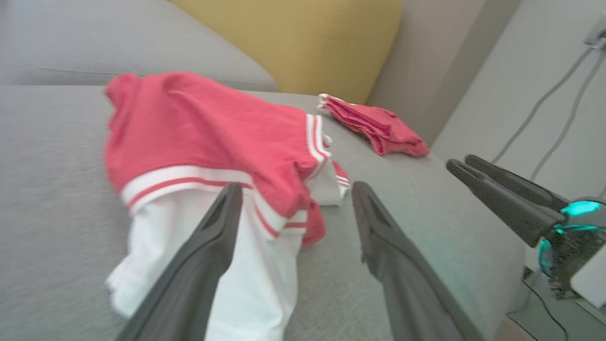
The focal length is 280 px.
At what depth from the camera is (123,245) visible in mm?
171

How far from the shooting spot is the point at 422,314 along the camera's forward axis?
0.06 m

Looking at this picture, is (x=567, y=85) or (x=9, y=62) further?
(x=567, y=85)

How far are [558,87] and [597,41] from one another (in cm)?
13.8

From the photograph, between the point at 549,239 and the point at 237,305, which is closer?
the point at 237,305

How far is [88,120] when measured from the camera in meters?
0.26

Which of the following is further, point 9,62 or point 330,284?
point 9,62

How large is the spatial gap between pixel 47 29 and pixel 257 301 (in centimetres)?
67.0

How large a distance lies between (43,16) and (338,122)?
2.149ft

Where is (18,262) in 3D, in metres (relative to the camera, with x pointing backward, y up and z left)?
(-0.141, -0.050, 0.155)

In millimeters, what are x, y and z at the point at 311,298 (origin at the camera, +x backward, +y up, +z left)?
(-197, -91, -6)

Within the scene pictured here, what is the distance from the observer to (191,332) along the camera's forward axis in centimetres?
6.2

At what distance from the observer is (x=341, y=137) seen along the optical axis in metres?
0.44

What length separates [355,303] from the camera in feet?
0.69

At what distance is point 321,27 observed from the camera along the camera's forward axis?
0.71 meters

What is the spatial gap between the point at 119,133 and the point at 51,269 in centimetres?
8.5

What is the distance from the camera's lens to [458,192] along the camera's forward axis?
449 mm
